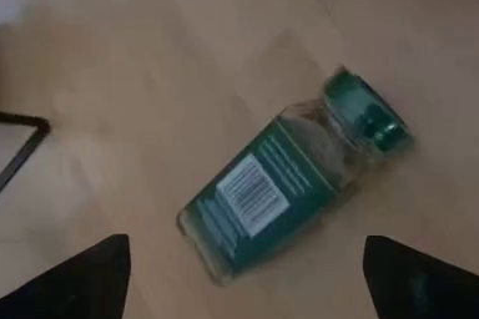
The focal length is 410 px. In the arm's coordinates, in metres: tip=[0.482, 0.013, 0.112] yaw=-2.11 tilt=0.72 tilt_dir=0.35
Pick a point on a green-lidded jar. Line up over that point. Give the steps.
Green-lidded jar: pixel (280, 186)
Spot straight below the gripper: (356, 237)
Error right in the picture ≈ -0.017 m
Error up in the picture ≈ 0.022 m
Picture right, in the arm's axes = (cos(yaw), sin(yaw)) = (cos(-2.11), sin(-2.11)) = (-0.513, -0.858)
Picture up, in the arm's axes = (-sin(yaw), cos(yaw)) = (0.858, -0.513)
Move = error right × picture right + error up × picture up = -0.017 × (-0.513, -0.858) + 0.022 × (0.858, -0.513) = (0.028, 0.003) m
Target = tip + move = (0.482, 0.013) + (0.028, 0.003) = (0.510, 0.016) m
Distance to move = √(0.028² + 0.003²) = 0.028 m
Lined up already (within 0.02 m)? 0.028 ≥ 0.02, so no
